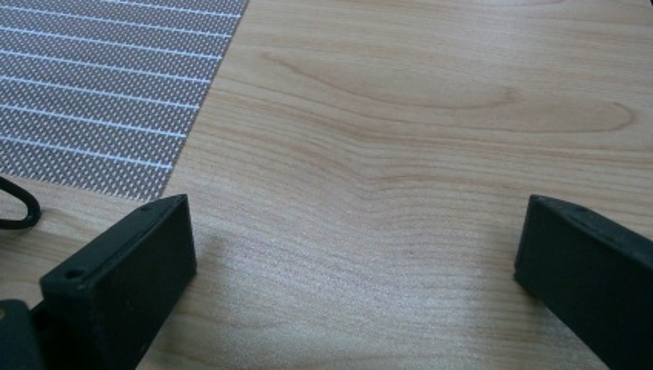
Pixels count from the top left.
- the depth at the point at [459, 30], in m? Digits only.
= 0.140
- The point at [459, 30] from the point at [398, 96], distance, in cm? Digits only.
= 4.6
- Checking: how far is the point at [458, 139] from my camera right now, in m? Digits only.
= 0.117
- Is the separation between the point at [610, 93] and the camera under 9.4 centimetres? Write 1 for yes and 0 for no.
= 0
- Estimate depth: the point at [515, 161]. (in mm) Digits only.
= 113
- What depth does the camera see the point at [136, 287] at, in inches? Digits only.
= 2.5
